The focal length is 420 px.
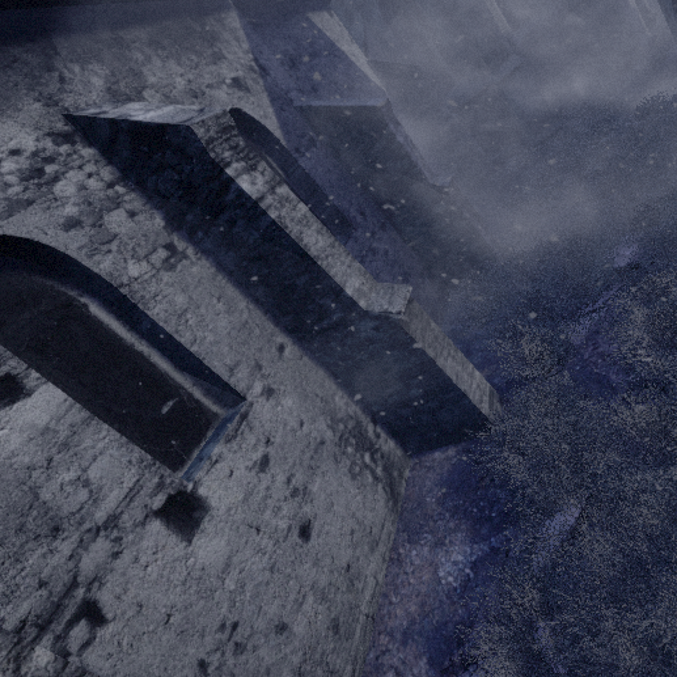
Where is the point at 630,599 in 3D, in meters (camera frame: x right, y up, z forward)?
(1.98, -1.76, 2.82)

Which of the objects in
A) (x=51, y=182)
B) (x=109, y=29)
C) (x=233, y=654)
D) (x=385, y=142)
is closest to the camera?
(x=233, y=654)

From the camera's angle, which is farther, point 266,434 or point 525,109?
point 525,109

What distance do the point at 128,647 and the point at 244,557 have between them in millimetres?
1089

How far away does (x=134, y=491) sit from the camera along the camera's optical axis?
3.53m

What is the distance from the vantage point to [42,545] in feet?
9.85

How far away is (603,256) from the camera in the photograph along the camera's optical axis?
19.7ft

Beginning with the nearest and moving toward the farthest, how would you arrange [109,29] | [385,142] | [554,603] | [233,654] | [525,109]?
[554,603] → [233,654] → [109,29] → [385,142] → [525,109]

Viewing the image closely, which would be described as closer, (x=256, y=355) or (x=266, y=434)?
(x=266, y=434)

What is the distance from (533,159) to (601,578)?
1197cm

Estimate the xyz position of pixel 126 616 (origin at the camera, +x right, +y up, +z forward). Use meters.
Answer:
(-1.59, -2.08, 3.18)

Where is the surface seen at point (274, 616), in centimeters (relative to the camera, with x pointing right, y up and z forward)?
(-60, -260, 394)

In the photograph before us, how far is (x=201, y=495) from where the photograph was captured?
12.8ft

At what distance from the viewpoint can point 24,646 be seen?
6.17 ft

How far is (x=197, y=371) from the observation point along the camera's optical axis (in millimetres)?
4584

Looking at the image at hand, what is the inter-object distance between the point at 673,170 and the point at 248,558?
802 cm

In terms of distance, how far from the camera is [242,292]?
204 inches

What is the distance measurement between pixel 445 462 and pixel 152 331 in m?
4.05

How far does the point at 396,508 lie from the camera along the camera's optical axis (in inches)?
221

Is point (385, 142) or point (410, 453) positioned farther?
point (385, 142)

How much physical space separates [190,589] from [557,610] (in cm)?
294

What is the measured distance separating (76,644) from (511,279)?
7143mm

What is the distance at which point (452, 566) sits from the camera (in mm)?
4510
